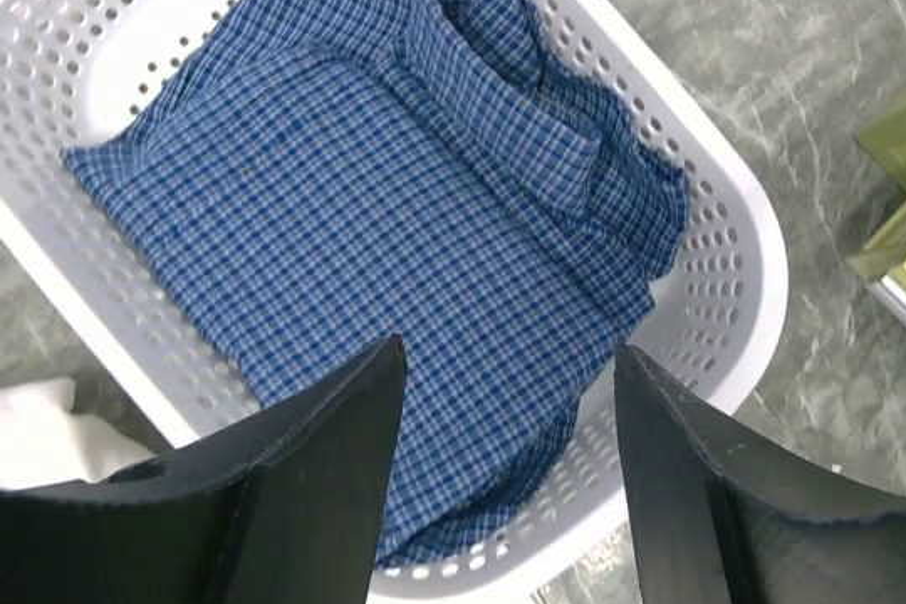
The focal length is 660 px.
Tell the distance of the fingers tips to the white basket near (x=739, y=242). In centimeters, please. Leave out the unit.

16.1

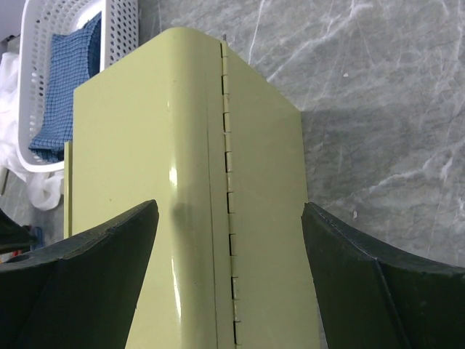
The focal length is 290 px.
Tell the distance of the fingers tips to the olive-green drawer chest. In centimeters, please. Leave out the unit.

2.3

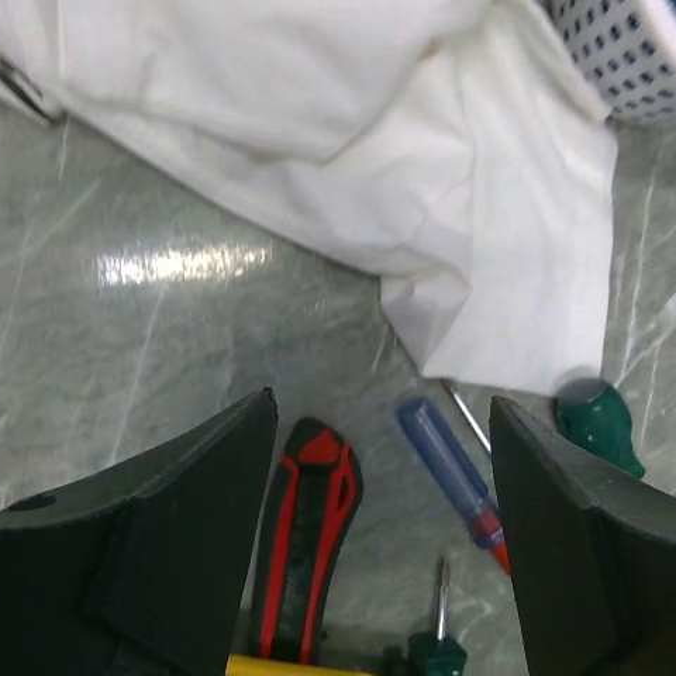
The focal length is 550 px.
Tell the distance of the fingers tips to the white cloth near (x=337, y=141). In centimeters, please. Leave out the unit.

13.0

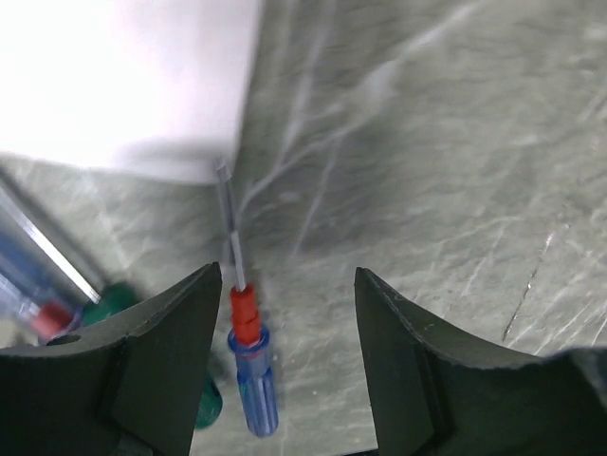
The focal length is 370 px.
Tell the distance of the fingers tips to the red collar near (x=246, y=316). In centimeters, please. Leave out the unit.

3.6

